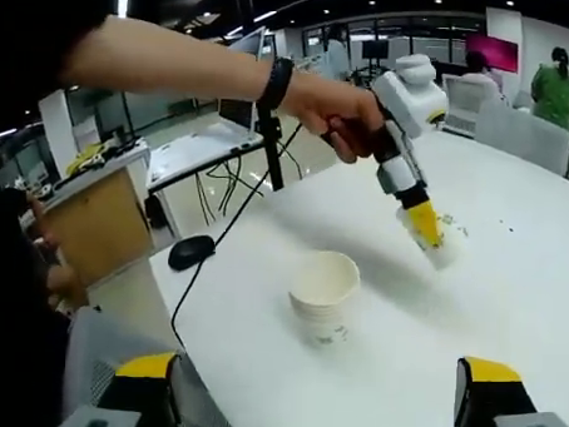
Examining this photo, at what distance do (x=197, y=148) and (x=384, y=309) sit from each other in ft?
1.729

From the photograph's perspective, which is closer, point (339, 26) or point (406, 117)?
point (406, 117)

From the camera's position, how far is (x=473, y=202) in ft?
1.664

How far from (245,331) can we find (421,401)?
24.6cm

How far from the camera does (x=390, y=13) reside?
3641mm

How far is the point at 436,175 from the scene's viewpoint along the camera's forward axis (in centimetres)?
63.2

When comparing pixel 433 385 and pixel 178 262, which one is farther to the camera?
pixel 178 262

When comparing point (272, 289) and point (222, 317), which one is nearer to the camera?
point (222, 317)

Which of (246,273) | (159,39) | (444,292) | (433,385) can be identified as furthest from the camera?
(246,273)

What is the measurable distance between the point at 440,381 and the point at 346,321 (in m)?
0.142

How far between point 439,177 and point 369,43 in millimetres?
3567

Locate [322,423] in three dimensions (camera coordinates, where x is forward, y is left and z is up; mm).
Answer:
(212, -33, -223)

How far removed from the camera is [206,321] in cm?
35.9

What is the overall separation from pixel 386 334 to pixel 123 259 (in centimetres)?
192.9

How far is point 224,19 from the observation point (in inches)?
167.18

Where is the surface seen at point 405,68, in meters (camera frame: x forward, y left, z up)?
(0.214, -0.115, 0.149)

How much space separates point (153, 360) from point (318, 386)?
0.761ft

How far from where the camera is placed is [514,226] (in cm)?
41.1

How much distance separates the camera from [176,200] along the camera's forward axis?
7.572 feet

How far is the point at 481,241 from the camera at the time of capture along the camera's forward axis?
39.7 cm

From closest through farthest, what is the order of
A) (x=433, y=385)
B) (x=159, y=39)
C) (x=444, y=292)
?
(x=159, y=39) → (x=433, y=385) → (x=444, y=292)

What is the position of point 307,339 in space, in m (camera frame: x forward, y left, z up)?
(0.311, -0.027, -0.163)

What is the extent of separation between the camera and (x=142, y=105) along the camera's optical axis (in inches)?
188.43
